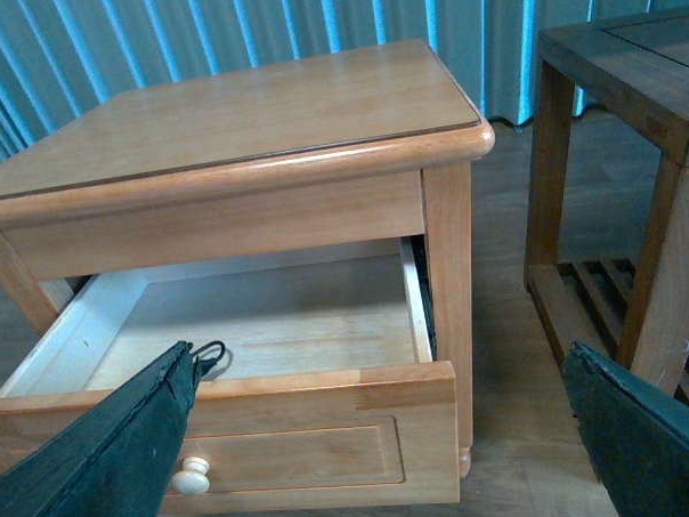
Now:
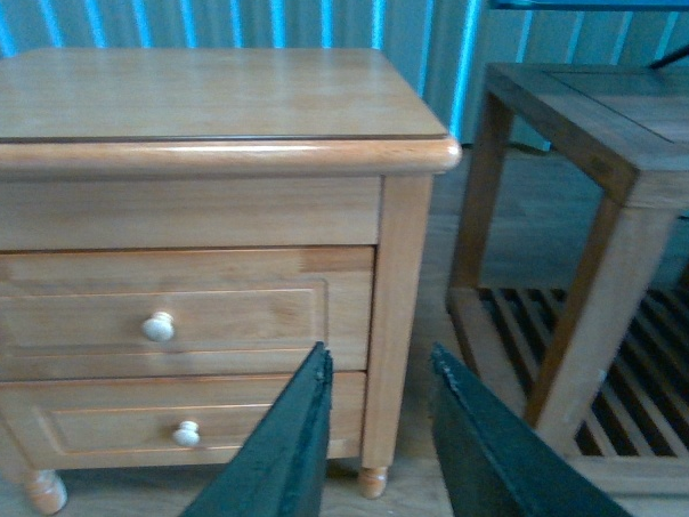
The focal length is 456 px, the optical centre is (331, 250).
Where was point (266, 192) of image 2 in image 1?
[315, 197]
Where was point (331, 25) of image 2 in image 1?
[383, 16]
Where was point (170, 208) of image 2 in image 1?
[235, 221]
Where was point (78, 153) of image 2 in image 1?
[154, 185]
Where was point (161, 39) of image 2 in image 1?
[225, 59]
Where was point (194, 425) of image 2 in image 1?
hidden
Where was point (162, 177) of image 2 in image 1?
[224, 196]
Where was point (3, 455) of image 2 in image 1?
hidden
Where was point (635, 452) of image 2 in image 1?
out of view
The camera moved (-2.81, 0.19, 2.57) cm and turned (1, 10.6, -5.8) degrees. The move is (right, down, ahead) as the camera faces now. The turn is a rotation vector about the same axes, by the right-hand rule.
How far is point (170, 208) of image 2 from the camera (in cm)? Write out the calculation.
Same point in image 1: (235, 221)
Lens distortion: small
Corrected for the turn = (235, 221) rotated by (-1, -10.6, 5.8) degrees = (146, 213)
Parallax in x = 146 − 170 = -24 px
Pixels from centre = 146 − 331 = -185 px
Depth = (focal length × move right − pixels from centre × move ahead) / parallax = (456 × (-2.81) − (-185) × 2.57) / (-24) = (-1281.36 − (-475.45)) / (-24) = -805.91 / (-24) = 33.6 cm
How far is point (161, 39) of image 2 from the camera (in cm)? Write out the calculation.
Same point in image 1: (225, 59)
Lens distortion: small
Corrected for the turn = (225, 59) rotated by (-1, -10.6, 5.8) degrees = (153, 43)
Parallax in x = 153 − 161 = -8 px, too small to triangulate
Depth ≈ 137.3 cm
